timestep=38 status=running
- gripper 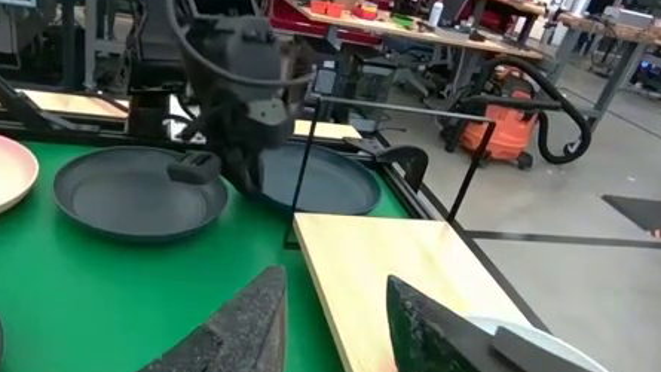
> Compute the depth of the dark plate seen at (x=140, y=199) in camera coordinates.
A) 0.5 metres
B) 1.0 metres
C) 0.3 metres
A)
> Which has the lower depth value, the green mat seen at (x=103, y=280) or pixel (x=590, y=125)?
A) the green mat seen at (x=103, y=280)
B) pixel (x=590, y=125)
A)
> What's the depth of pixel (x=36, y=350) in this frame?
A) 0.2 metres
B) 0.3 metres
B)
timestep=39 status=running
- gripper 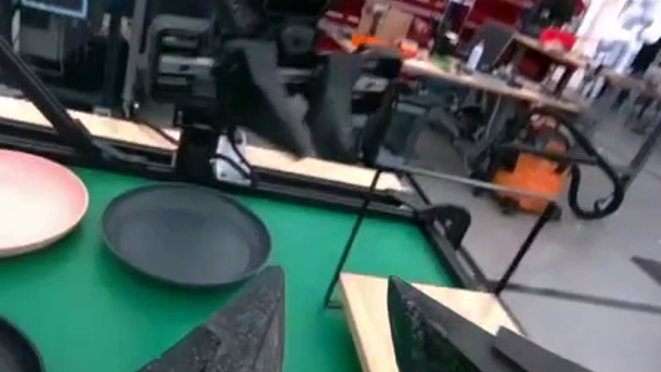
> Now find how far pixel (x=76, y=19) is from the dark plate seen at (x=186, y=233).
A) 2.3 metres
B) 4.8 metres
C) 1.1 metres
A)
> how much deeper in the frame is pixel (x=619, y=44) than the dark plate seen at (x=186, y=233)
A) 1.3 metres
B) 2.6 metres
B)
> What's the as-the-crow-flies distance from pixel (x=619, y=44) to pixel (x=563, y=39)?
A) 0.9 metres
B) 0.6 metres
B)
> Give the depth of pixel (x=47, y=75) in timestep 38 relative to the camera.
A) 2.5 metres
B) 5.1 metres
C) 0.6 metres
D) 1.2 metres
A)
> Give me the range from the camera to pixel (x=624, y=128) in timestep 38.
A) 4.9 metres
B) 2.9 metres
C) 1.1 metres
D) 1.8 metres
A)
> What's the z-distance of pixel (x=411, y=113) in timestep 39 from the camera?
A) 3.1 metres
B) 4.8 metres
A)
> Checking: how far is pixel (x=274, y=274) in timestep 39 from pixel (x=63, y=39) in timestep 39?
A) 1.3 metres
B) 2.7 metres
B)
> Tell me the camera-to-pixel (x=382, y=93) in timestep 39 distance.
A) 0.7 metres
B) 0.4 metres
B)
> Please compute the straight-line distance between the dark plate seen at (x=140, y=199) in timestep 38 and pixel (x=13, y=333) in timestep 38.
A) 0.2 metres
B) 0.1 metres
A)
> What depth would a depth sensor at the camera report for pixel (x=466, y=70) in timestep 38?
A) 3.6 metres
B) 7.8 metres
A)
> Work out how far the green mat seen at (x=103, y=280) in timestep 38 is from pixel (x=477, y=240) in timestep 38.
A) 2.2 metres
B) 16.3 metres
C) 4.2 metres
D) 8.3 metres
A)
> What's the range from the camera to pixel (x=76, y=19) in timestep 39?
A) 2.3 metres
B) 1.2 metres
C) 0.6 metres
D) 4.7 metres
A)
